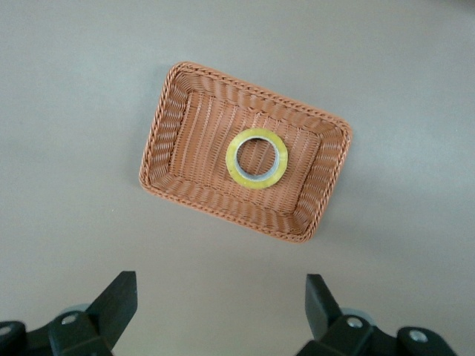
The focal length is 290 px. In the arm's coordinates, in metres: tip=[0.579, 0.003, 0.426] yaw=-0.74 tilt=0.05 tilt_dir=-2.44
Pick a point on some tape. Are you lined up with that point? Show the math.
Tape: pixel (249, 181)
Where the gripper would land: (236, 182)
Gap right in the picture ≈ 0.026 m
Gap up in the picture ≈ 0.010 m
Picture right, in the arm's axes = (cos(yaw), sin(yaw)) = (cos(-0.74), sin(-0.74)) = (0.738, -0.674)
Picture up, in the arm's axes = (-sin(yaw), cos(yaw)) = (0.674, 0.738)
Move = gap right × picture right + gap up × picture up = 0.026 × (0.738, -0.674) + 0.010 × (0.674, 0.738) = (0.026, -0.010) m
Goal = tip + move = (0.579, 0.003) + (0.026, -0.010) = (0.605, -0.007) m
Length of the move = √(0.026² + (-0.010)²) = 0.028 m
Lined up (within 0.02 m)? 0.028 ≥ 0.02, so no
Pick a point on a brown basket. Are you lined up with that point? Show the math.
Brown basket: pixel (206, 105)
Where the gripper would land: (236, 182)
Gap right in the picture ≈ -0.054 m
Gap up in the picture ≈ 0.153 m
Picture right, in the arm's axes = (cos(yaw), sin(yaw)) = (cos(-0.74), sin(-0.74)) = (0.738, -0.674)
Picture up, in the arm's axes = (-sin(yaw), cos(yaw)) = (0.674, 0.738)
Move = gap right × picture right + gap up × picture up = -0.054 × (0.738, -0.674) + 0.153 × (0.674, 0.738) = (0.063, 0.149) m
Goal = tip + move = (0.579, 0.003) + (0.063, 0.149) = (0.642, 0.152) m
Length of the move = √(0.063² + 0.149²) = 0.162 m
Lined up (within 0.02 m)? 0.162 ≥ 0.02, so no
